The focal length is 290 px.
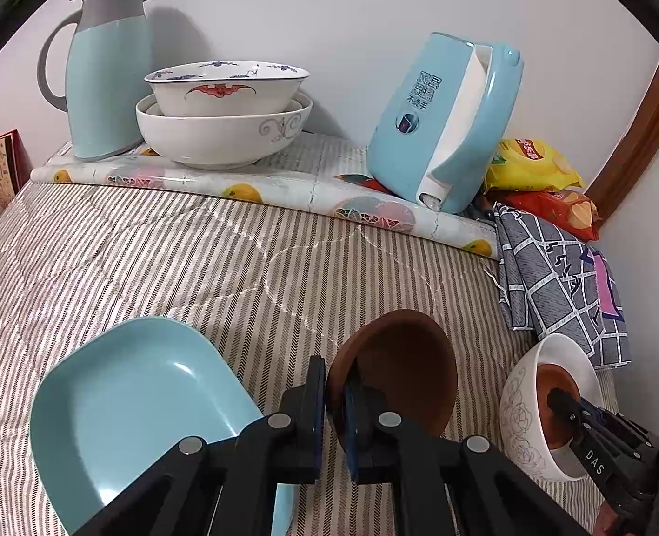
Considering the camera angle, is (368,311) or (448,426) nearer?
(448,426)

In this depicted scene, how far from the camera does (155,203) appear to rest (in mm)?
241

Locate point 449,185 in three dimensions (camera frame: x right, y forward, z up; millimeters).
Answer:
(121, 265, 86)

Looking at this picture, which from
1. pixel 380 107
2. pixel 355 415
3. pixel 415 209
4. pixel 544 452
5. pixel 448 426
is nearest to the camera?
pixel 355 415

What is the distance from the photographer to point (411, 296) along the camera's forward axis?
239mm

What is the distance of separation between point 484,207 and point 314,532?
0.39 meters

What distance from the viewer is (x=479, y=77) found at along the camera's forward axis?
7.30 inches

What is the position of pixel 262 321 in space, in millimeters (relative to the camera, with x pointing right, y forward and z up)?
(-47, 195, -37)

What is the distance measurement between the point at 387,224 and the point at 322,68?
0.25m

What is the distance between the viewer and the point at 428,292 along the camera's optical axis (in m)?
0.25

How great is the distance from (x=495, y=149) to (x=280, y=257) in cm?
20.2

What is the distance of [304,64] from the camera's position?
0.32m

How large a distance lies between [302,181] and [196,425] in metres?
0.22

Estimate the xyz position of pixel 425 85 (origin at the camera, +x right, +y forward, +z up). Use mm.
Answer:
(95, 233, 185)

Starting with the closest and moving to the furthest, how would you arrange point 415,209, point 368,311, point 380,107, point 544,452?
point 544,452 → point 368,311 → point 415,209 → point 380,107

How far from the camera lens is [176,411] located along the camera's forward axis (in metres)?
0.13

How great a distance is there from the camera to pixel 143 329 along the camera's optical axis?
0.441 ft

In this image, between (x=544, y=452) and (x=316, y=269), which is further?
(x=316, y=269)

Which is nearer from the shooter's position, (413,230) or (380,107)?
(413,230)

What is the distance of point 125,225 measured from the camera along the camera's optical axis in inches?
8.55

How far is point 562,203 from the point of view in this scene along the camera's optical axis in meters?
0.29

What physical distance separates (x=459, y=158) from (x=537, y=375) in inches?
7.64

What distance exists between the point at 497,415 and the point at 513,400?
0.05m
